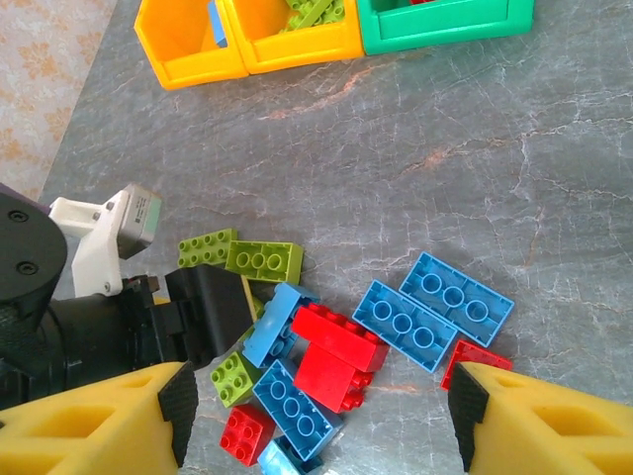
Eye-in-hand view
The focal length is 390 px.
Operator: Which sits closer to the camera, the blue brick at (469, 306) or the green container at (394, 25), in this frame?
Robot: the blue brick
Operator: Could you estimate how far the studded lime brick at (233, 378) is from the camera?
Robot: around 29.9 cm
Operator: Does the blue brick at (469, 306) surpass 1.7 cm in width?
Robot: yes
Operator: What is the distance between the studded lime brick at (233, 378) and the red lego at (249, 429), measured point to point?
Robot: around 3.9 cm
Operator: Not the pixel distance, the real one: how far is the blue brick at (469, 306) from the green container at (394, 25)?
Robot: around 21.4 cm
